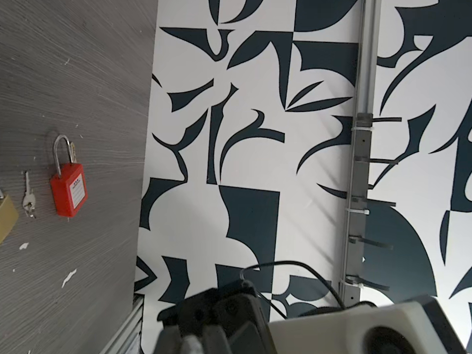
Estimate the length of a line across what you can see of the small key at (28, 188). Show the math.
Real size ≈ 4.1 cm
Edge pixels: (28, 172), (28, 216)
Size in pixels = 216 − 172 = 44 px
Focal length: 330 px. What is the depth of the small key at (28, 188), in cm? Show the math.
Depth = focal length × real size ÷ size in pixels = 330 × 4.1 ÷ 44 = 30.7 cm
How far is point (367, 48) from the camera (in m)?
0.674
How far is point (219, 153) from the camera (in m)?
0.742
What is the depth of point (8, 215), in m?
0.286
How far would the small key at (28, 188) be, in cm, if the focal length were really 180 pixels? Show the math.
Depth = focal length × real size ÷ size in pixels = 180 × 4.1 ÷ 44 = 16.8 cm
